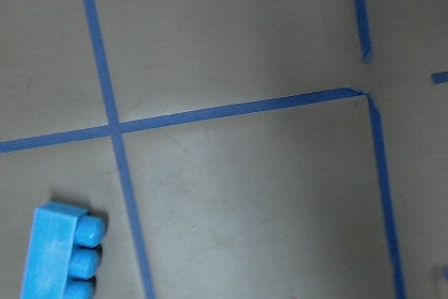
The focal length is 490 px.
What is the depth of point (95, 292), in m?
0.48
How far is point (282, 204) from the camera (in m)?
0.47
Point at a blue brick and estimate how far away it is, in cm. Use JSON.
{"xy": [63, 262], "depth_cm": 44.7}
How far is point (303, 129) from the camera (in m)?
0.46
